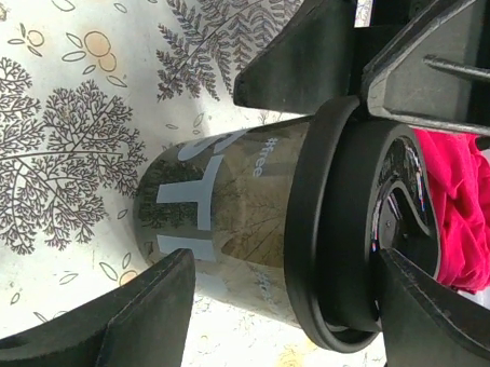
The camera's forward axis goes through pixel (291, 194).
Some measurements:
[request] hey, could you tell me where the cup is compared to the gripper's fingertips? i'd like x, y, z in centimeters, with the camera's axes being x right, y down, z forward.
[reply] (0.0, -1.8, -1.1)
